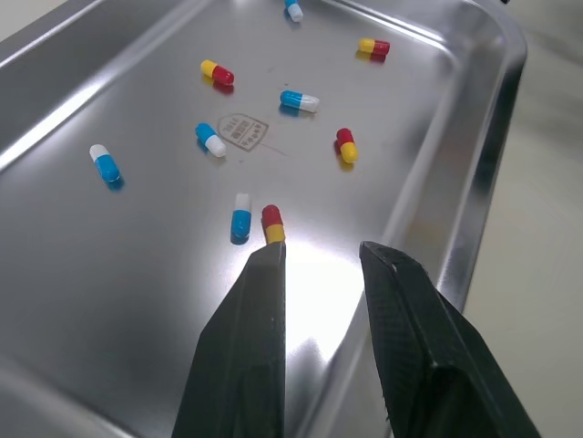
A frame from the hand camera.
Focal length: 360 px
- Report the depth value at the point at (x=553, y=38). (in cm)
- 24.3 centimetres
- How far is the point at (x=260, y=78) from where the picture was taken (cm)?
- 19.4 centimetres
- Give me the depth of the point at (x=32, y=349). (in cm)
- 11.6 centimetres
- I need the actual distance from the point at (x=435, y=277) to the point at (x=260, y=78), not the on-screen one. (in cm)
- 13.6 centimetres
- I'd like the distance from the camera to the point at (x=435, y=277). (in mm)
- 124 millimetres
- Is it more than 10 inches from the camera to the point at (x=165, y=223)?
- no
